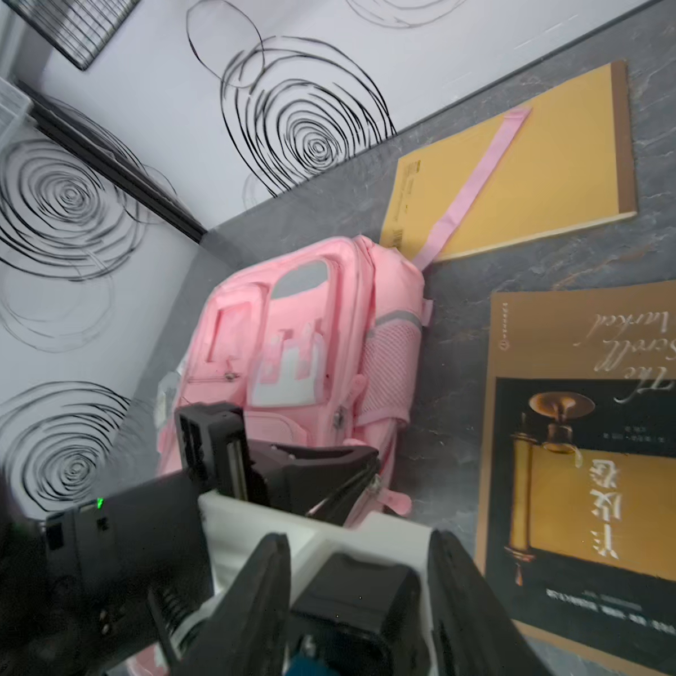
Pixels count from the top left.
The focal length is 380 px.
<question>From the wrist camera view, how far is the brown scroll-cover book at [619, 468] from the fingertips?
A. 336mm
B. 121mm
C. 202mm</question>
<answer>C</answer>
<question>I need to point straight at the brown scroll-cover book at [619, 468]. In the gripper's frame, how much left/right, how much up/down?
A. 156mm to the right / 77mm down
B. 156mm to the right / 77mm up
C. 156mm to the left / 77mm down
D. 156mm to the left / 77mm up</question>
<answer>A</answer>
